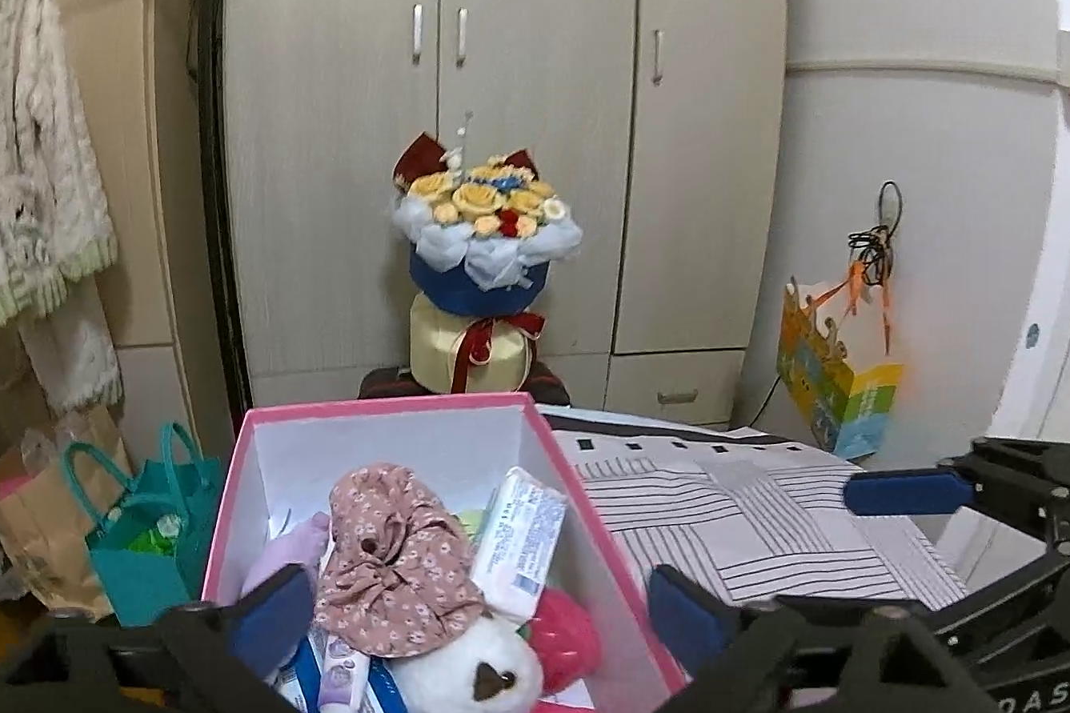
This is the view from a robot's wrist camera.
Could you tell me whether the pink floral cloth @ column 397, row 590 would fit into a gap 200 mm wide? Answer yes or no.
yes

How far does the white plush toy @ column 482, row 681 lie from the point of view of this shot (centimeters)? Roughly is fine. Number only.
27

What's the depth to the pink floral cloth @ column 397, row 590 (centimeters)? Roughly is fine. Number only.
29

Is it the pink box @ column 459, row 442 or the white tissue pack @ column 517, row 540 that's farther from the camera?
pink box

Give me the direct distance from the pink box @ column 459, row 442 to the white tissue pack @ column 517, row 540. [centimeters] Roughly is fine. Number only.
13

